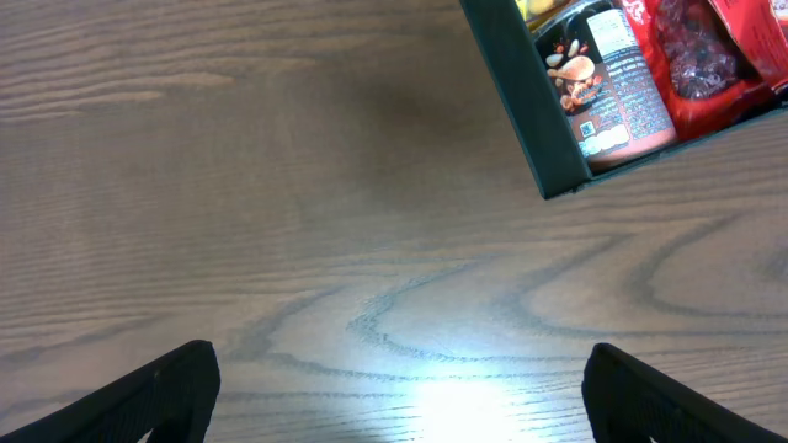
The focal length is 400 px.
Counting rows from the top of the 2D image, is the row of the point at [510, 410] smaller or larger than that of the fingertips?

Larger.

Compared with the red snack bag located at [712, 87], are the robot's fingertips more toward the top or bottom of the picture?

Bottom.

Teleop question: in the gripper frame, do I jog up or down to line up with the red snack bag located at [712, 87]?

Up.

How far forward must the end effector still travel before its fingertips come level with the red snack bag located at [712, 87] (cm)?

19.2 centimeters.

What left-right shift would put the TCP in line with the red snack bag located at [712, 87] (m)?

Right: 0.200 meters.

